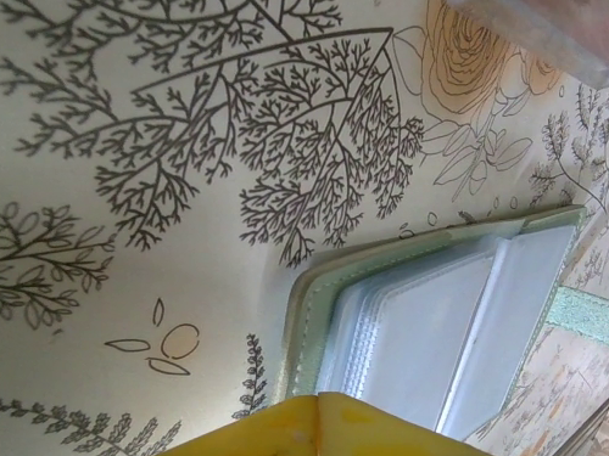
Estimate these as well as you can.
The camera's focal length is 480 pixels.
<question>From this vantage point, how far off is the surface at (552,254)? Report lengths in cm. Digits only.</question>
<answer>17.8</answer>
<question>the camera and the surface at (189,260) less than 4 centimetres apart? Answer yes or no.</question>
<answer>no</answer>
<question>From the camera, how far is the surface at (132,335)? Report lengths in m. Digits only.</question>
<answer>0.075</answer>
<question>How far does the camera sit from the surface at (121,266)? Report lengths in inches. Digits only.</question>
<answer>2.7</answer>
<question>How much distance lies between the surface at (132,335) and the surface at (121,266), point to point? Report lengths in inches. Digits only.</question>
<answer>0.5</answer>
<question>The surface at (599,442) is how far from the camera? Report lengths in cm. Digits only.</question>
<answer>67.3</answer>
